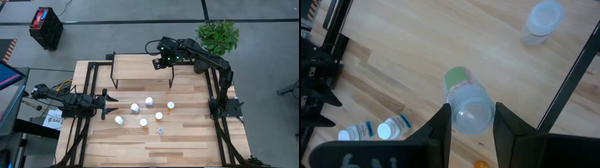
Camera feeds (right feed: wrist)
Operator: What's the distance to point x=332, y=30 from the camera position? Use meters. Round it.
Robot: approx. 0.50 m
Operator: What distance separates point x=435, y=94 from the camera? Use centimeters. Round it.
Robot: approx. 41 cm
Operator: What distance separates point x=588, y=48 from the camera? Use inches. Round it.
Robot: approx. 8 in
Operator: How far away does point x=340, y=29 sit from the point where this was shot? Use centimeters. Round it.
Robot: approx. 49 cm
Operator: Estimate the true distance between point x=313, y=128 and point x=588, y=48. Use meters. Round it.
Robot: approx. 0.79 m
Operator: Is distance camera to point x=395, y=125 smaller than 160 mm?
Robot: no
